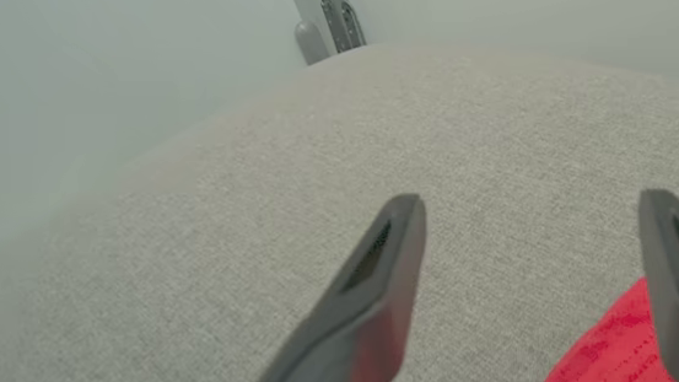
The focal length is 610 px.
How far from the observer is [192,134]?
533mm

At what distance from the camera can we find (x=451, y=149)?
0.359 metres

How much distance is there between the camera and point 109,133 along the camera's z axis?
982 millimetres

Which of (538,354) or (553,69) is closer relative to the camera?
(538,354)

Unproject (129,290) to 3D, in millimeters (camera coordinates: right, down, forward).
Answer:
(-106, 52, 363)

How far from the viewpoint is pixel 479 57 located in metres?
0.484

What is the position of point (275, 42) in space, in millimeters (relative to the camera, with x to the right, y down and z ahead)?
(-102, -252, 1080)

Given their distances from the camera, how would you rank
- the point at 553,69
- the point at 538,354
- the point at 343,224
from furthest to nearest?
the point at 553,69
the point at 343,224
the point at 538,354

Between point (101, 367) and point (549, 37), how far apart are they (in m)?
0.678

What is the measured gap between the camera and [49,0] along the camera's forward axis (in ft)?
2.909

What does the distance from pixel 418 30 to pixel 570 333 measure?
34.67 inches

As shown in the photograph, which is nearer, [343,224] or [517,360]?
[517,360]

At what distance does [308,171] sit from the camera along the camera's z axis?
0.396 meters

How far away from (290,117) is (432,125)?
132mm

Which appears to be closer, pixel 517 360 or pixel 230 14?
pixel 517 360

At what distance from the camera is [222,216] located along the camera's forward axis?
0.388 meters

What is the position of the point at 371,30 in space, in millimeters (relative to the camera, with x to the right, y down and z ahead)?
(61, -301, 1147)

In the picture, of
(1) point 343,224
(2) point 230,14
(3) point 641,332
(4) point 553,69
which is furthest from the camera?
(2) point 230,14

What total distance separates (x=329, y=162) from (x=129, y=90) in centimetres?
66.1

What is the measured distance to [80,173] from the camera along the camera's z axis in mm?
972

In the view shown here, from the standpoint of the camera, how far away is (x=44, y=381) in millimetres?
332

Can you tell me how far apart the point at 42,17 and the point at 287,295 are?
735mm

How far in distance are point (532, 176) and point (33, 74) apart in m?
0.784
